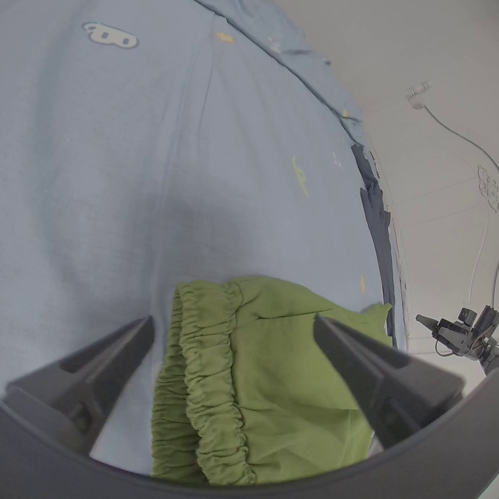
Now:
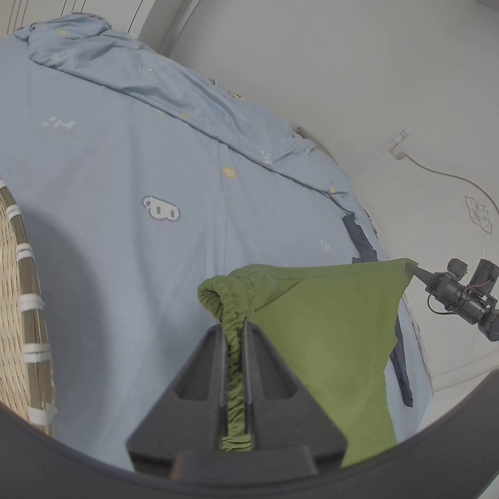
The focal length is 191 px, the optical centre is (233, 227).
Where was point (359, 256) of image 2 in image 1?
[365, 190]
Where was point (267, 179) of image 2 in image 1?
[273, 66]
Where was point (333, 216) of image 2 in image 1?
[342, 141]
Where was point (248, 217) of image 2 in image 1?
[246, 84]
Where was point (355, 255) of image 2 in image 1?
[363, 186]
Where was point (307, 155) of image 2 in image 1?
[323, 64]
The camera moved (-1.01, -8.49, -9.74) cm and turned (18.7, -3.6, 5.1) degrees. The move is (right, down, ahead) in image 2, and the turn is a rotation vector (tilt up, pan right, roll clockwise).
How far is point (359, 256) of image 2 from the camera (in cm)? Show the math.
In image 1: (365, 190)
Lens distortion: too large to triangulate
Depth by eye ≈ 58.7 cm
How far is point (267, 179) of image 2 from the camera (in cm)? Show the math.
In image 1: (273, 66)
Lens distortion: too large to triangulate
Depth by eye ≈ 47.4 cm
